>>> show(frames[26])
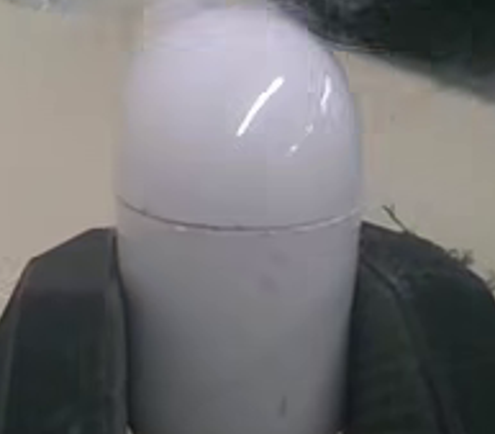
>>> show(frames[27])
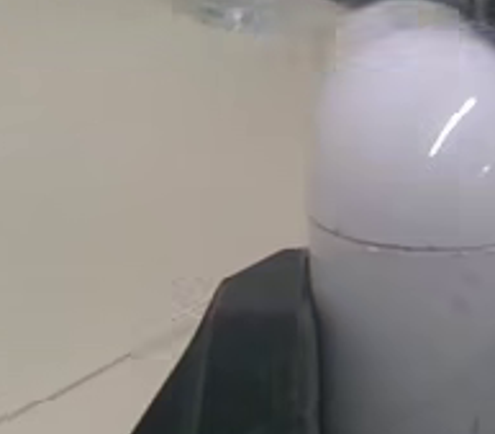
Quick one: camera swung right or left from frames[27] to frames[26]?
right
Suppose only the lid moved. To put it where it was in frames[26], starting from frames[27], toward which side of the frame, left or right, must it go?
left
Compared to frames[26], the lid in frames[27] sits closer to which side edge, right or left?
right
